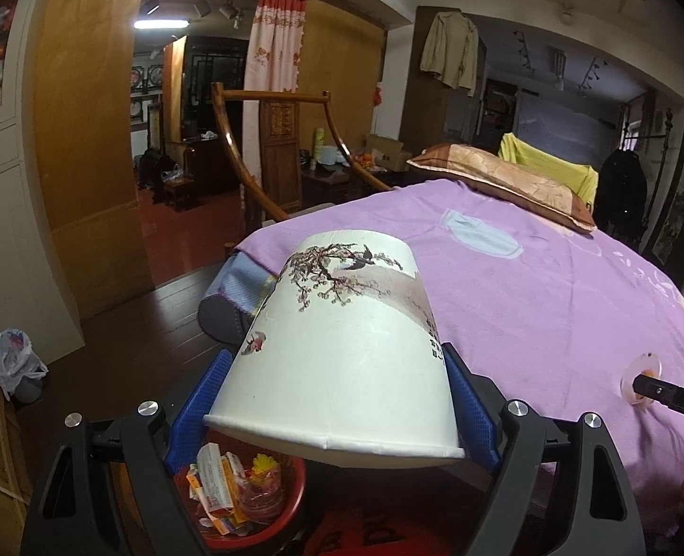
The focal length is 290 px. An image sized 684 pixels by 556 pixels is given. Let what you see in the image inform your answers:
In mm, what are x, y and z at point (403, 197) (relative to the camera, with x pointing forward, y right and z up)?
(513, 114, 147)

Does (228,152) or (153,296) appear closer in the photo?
(228,152)

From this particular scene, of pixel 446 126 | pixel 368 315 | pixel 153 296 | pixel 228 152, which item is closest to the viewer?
pixel 368 315

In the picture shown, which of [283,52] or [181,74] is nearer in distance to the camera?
[283,52]

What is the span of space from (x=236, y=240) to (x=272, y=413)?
7.549 feet

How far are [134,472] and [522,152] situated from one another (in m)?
1.638

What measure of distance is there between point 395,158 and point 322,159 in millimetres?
624

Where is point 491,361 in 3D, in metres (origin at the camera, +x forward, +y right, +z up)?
(0.204, 0.119, -0.067)

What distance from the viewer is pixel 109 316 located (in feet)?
3.775

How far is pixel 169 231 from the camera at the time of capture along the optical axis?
222.1 cm

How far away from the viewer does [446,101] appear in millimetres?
2066

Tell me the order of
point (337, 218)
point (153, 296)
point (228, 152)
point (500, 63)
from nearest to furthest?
point (337, 218), point (228, 152), point (153, 296), point (500, 63)

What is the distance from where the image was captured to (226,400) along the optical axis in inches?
3.05

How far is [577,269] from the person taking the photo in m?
0.413

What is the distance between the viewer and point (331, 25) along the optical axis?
157.9cm

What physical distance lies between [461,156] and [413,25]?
2.251 m

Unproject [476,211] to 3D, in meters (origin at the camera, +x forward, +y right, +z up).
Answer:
(0.553, 0.281, 0.137)

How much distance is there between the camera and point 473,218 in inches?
20.09

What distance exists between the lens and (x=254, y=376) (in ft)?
0.262

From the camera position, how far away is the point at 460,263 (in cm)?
35.0

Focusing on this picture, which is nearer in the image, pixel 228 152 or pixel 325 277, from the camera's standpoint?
pixel 325 277

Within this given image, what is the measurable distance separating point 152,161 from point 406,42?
3178 mm

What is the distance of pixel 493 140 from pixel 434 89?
317.1 centimetres
